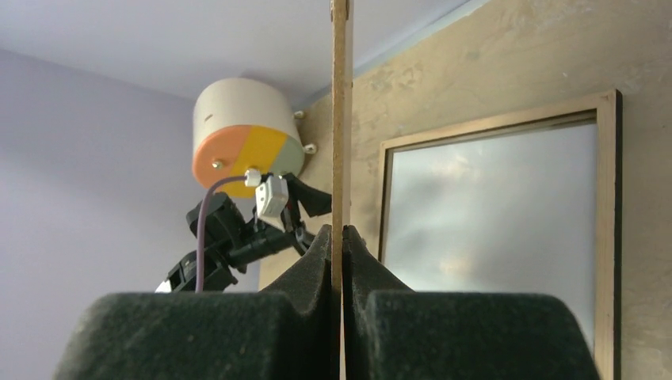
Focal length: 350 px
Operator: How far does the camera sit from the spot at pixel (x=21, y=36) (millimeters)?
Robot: Roughly 701 mm.
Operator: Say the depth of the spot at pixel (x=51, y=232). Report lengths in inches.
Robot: Roughly 29.7 in.
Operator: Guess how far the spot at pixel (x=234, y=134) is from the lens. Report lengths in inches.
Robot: Roughly 26.7 in.
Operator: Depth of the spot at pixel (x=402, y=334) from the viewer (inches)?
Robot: Roughly 1.2 in.
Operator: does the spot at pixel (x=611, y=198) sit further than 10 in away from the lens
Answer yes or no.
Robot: Yes.
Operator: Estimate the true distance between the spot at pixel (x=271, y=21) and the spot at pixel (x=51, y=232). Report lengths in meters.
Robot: Roughly 0.668 m.
